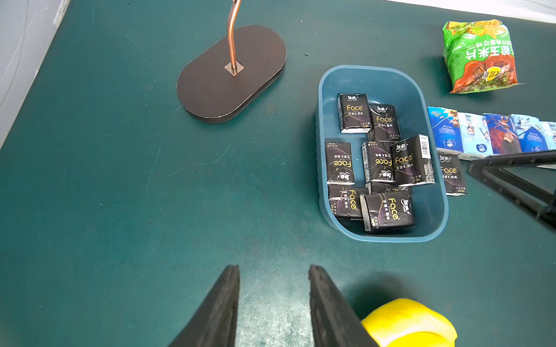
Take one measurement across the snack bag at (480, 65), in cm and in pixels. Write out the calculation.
Real span ≈ 12.1 cm
Edges: (473, 22), (484, 90)
Span in the image = √((484 - 473)² + (90 - 22)²) = 69 px
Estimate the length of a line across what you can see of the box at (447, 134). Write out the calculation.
Real span ≈ 7.7 cm
Edges: (442, 107), (451, 153)
Span in the image = √((451 - 442)² + (153 - 107)²) = 47 px
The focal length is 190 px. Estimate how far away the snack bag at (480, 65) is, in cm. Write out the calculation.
Distance = focal length · real span / span in the image = 190 · 12.1 / 69 = 33.3 cm
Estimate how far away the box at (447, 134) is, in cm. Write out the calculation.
Distance = focal length · real span / span in the image = 190 · 7.7 / 47 = 31.1 cm
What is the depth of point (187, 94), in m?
0.32
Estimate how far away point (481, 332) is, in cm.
26.6
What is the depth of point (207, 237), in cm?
27.8
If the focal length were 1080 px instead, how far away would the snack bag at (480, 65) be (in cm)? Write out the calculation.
Distance = focal length · real span / span in the image = 1080 · 12.1 / 69 = 189.4 cm
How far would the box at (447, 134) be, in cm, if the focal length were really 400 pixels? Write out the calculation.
Distance = focal length · real span / span in the image = 400 · 7.7 / 47 = 65.5 cm
